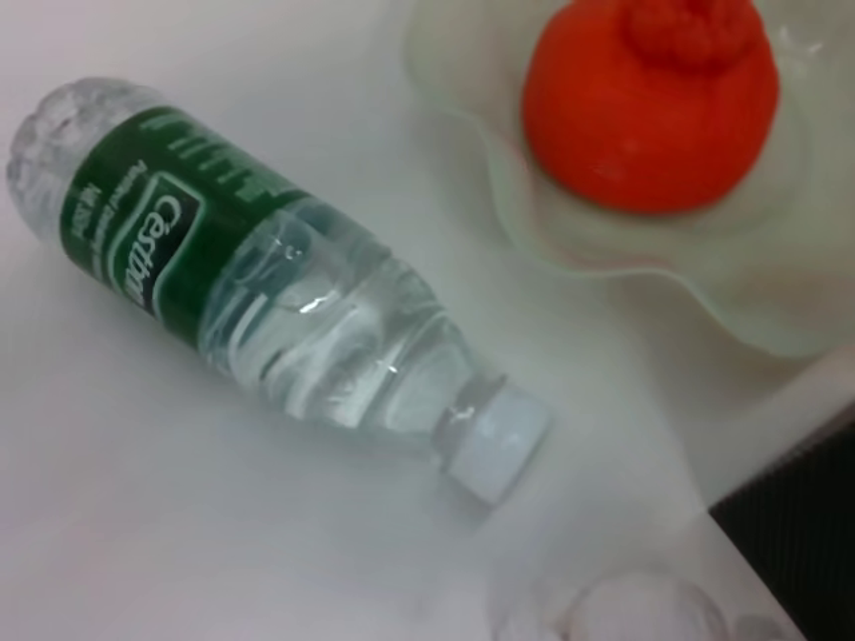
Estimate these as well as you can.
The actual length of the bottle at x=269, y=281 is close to 0.178 metres.
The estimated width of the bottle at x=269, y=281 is 0.057 metres.
